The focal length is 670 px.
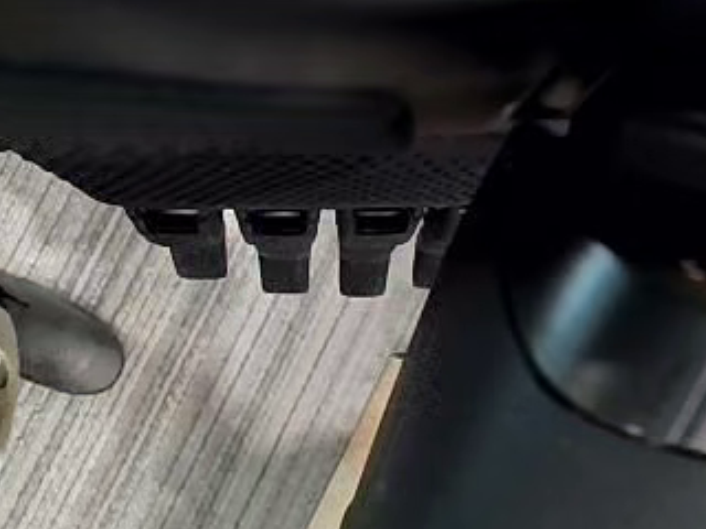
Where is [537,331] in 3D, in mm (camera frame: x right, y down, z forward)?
(16, 6, 60)

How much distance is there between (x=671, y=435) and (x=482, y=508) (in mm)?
19

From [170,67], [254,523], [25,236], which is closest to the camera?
[170,67]

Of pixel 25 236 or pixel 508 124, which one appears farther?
pixel 25 236

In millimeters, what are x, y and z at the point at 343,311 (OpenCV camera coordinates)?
(-9, 44, 597)

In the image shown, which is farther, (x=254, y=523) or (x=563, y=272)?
(x=254, y=523)

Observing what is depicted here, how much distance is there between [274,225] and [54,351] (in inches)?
15.39

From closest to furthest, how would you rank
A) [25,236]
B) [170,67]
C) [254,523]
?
[170,67] < [25,236] < [254,523]

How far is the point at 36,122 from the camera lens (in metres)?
0.066

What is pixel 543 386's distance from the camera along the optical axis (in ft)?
0.198

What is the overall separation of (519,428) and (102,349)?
49.5cm

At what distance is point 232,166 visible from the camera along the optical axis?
0.303 feet

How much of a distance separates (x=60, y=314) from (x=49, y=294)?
16mm

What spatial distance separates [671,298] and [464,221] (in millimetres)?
21

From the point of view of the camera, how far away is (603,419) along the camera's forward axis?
0.197 feet

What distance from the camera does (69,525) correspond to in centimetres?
50.0

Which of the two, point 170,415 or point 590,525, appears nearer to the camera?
point 590,525

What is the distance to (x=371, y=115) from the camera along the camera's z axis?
63 mm

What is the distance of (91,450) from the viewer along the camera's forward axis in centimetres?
50.7

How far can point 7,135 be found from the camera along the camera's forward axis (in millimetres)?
69

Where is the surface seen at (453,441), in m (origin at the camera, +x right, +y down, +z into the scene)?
(0.010, 0.018, 0.066)

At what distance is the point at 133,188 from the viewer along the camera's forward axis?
0.100 metres
